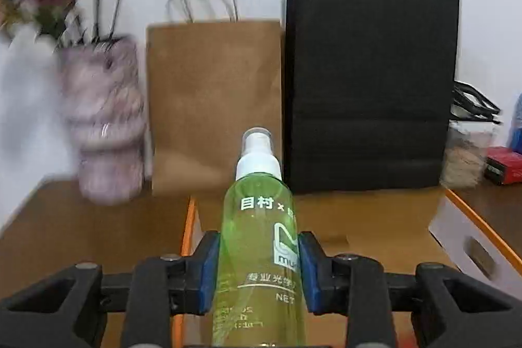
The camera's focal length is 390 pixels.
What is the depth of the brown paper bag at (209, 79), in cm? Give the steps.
Real size: about 20.7 cm
Edge pixels: (147, 79), (280, 79)
Apparent size = 280 - 147 = 133 px
Depth = focal length * real size / apparent size = 390 * 20.7 / 133 = 60.7 cm
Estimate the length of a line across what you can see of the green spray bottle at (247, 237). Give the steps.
Real size: about 2.9 cm
Edge pixels: (220, 237), (296, 237)
Apparent size = 296 - 220 = 76 px
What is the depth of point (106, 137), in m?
0.53
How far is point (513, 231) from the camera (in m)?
0.49
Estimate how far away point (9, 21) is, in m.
0.42
